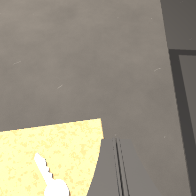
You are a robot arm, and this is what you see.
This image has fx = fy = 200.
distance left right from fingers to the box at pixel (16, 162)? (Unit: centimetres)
left by 8.4

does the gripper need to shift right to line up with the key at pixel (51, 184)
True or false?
false

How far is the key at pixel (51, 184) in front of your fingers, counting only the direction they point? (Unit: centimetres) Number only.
3.2

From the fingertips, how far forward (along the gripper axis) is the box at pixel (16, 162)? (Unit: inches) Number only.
1.9

